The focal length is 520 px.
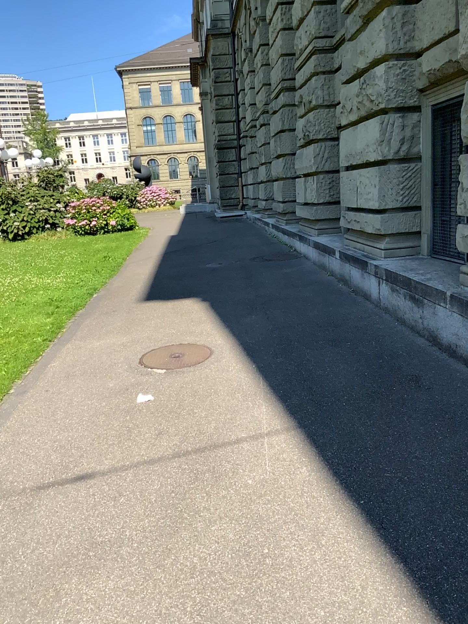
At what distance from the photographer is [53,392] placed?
412cm

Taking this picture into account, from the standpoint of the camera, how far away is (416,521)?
2.21 meters

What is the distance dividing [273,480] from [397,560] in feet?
2.56

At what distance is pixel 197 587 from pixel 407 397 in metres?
1.96

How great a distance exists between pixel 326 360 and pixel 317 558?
7.33ft

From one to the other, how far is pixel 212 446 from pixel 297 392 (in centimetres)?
87

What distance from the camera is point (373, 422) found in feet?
10.2

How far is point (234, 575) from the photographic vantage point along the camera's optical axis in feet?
6.68

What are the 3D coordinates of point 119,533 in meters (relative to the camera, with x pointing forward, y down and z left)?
(2.35, 1.04, 0.52)

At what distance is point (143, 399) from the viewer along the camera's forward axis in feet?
12.5

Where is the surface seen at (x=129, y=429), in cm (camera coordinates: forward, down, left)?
(338, 81, 68)

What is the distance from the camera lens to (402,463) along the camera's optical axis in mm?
2646

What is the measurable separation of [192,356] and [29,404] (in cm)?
143

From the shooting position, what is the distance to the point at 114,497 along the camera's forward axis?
8.65 feet

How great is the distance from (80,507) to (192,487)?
56 centimetres

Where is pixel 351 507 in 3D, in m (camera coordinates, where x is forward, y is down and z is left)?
(2.36, 0.92, -0.54)

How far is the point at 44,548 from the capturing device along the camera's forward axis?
2295 mm

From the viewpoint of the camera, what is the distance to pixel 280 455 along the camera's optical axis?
9.47 ft
